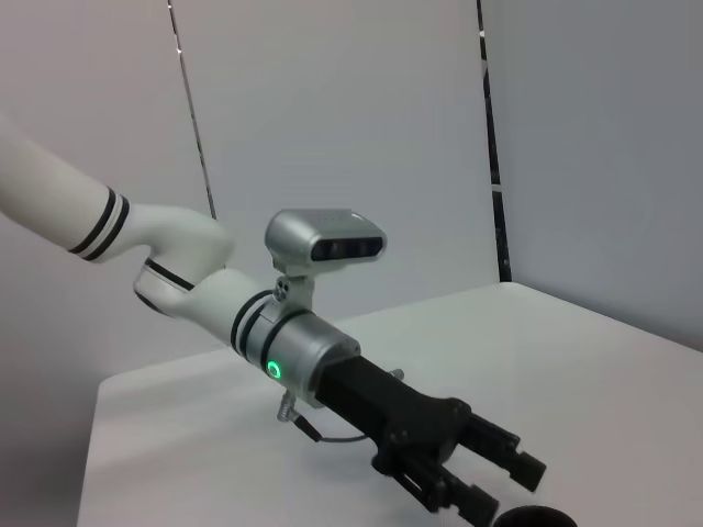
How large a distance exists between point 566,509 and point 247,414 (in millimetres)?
332

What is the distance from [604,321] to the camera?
0.791 metres

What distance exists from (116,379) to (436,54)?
1.912 ft

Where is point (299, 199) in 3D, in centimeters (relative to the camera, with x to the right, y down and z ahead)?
(-7.8, -8.6, 86.6)

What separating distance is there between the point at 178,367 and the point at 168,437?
0.194 meters

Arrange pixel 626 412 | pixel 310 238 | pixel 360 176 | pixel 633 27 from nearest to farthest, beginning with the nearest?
pixel 310 238 < pixel 626 412 < pixel 633 27 < pixel 360 176

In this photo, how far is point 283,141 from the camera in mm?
842

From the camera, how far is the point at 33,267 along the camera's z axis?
77.4cm

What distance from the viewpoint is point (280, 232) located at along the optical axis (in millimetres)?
485

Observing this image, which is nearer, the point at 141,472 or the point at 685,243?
the point at 141,472

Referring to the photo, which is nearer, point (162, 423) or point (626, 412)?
point (626, 412)

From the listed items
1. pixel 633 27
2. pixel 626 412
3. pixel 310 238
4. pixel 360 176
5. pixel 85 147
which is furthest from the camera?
pixel 360 176

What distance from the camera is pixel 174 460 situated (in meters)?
0.600

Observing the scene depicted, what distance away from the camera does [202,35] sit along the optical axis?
781 millimetres

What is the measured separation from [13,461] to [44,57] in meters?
0.479

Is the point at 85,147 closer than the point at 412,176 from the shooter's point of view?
Yes

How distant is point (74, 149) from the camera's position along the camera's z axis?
76.4 cm

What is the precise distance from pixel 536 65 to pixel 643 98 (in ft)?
0.594

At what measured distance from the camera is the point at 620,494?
46.9 centimetres

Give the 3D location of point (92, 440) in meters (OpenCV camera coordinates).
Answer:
(-0.263, 0.174, 0.665)

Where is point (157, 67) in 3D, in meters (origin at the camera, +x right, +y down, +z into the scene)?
(-0.232, -0.228, 0.772)

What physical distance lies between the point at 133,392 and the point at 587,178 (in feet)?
1.928

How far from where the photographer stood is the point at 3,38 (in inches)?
28.19
